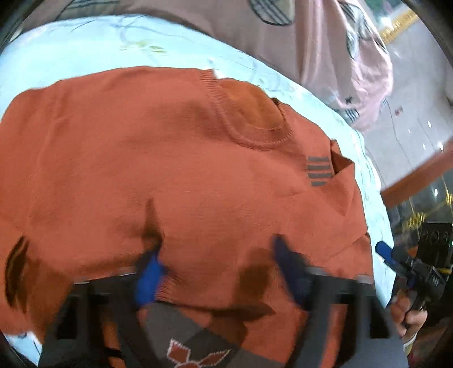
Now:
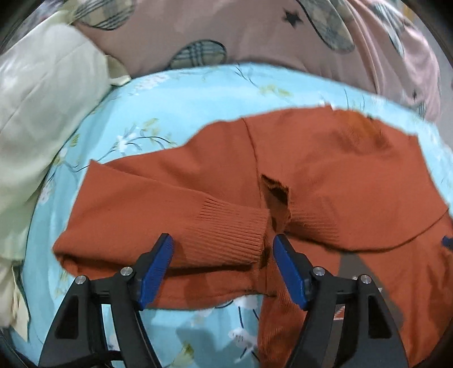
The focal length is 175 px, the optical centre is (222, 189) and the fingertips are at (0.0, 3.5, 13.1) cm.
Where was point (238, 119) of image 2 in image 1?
[53, 84]
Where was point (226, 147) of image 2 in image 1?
[19, 130]
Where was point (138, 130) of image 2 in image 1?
out of view
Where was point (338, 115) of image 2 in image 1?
[222, 84]
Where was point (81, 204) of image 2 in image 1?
out of view
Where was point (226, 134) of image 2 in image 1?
[28, 109]
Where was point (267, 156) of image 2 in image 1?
[66, 138]
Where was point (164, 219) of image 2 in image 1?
out of view
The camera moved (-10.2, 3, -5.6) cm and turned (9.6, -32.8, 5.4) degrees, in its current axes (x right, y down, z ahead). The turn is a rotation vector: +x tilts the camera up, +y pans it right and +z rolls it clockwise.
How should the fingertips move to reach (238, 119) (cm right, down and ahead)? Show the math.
In image 1: (53, 84)
Lens distortion: too large to triangulate
Depth by eye ≈ 20.7 cm
Right of the camera ≈ 1.9 cm
Down from the camera ≈ -8.9 cm
Offset = (right, down, depth) - fingertips = (1.9, -8.9, 20.7) - (0.0, 3.5, 13.1) = (1.9, -12.4, 7.6) cm
If I closed now, would that point be between the fingertips? no
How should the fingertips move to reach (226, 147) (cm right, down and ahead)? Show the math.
In image 1: (19, 130)
Lens distortion: too large to triangulate
Depth by eye ≈ 18.2 cm
Right of the camera = (x - centre x) * depth / focal length = (226 - 222) * 18.2 / 175 = 0.4 cm
Down from the camera = (y - centre y) * depth / focal length = (147 - 189) * 18.2 / 175 = -4.4 cm
Offset = (right, down, depth) - fingertips = (0.4, -4.4, 18.2) - (0.0, 3.5, 13.1) = (0.4, -7.9, 5.1) cm
If I closed now, would that point be between the fingertips? no
